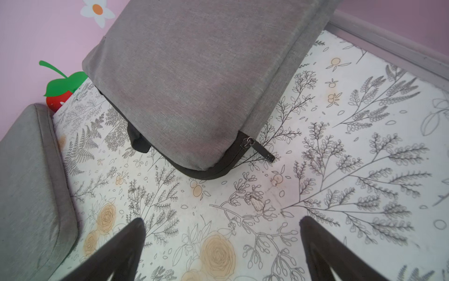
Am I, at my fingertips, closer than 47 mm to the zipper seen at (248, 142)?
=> Nope
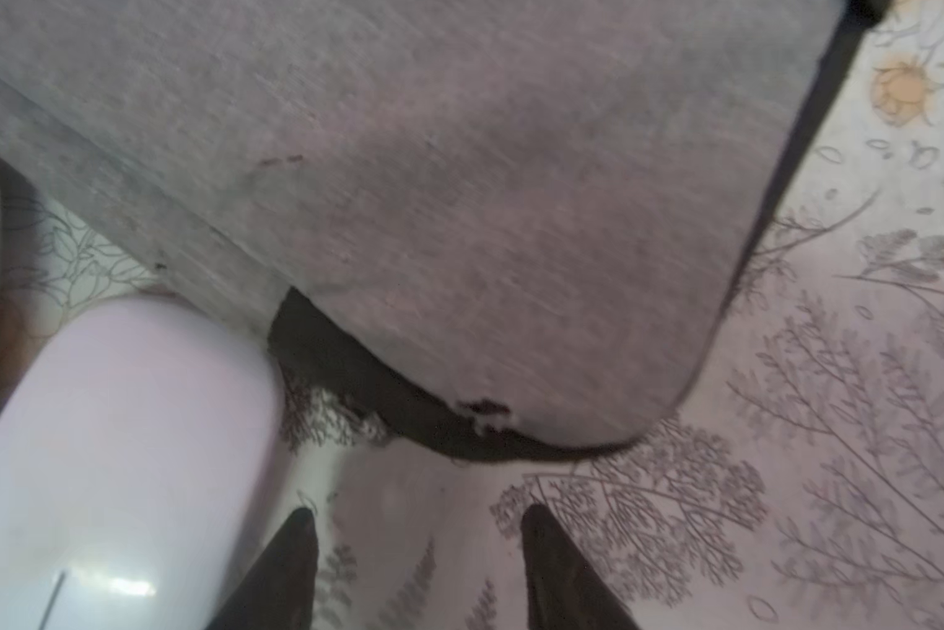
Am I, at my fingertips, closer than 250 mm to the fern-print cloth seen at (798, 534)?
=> Yep
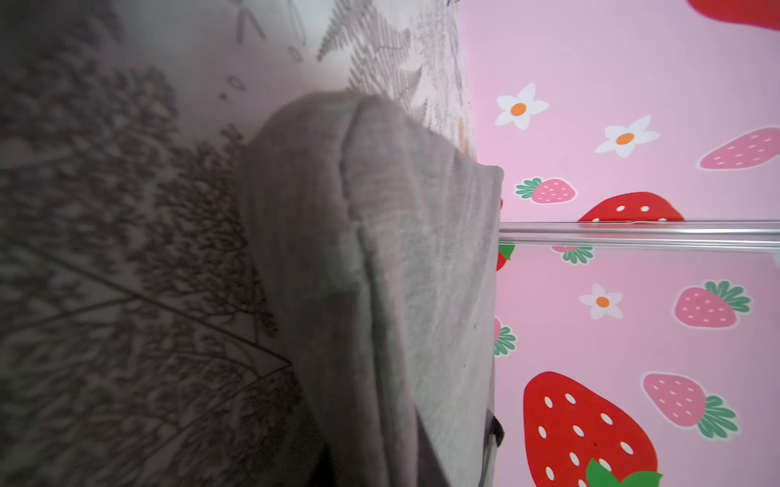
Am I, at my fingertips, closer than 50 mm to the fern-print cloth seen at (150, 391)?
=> Nope
